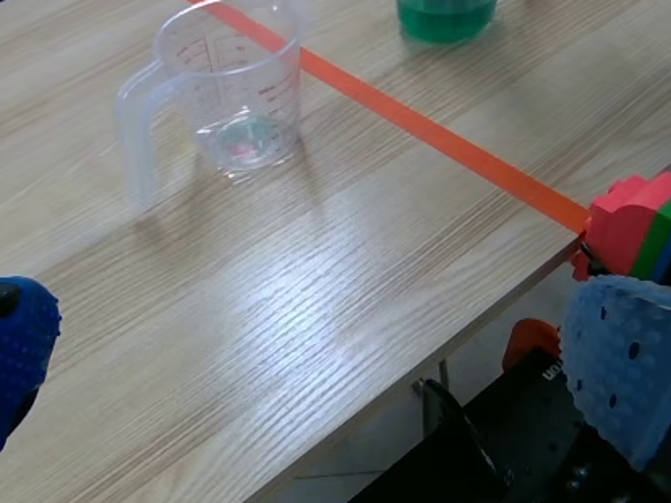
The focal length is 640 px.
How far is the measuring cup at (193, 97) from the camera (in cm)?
38.7
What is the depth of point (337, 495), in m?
1.017
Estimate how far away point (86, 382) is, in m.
0.344
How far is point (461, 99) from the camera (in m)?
0.449
